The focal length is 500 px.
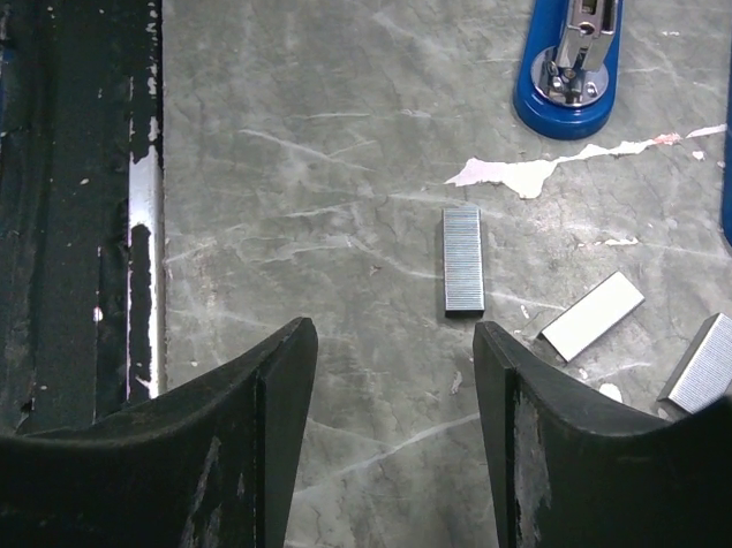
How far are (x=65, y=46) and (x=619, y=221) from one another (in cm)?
23.3

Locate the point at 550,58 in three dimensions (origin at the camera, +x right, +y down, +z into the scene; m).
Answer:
(0.069, -0.081, 0.179)

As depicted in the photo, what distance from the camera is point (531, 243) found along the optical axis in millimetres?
165

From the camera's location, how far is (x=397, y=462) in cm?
14.6

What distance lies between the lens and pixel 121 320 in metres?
0.172

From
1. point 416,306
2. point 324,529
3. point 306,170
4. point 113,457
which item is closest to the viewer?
point 113,457

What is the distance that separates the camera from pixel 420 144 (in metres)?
0.185

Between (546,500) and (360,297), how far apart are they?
106 mm

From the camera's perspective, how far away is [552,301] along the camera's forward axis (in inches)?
6.19

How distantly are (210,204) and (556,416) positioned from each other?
0.149 meters

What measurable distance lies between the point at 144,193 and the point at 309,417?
4.04 inches

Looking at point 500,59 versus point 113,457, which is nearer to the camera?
point 113,457

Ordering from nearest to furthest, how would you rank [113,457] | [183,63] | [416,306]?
[113,457]
[416,306]
[183,63]

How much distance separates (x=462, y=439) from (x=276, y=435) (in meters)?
0.062

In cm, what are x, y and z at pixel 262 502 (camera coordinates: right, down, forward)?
(-2.0, 4.4, 9.9)

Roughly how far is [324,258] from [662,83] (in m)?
0.147

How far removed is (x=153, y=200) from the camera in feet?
0.617

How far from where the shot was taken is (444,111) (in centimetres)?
18.9

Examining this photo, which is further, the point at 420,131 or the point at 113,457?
the point at 420,131

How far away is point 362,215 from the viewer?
0.177m

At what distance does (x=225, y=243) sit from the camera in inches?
7.05

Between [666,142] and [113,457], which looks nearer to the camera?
[113,457]

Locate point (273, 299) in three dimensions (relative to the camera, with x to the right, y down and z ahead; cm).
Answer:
(-3.0, 0.9, 16.9)
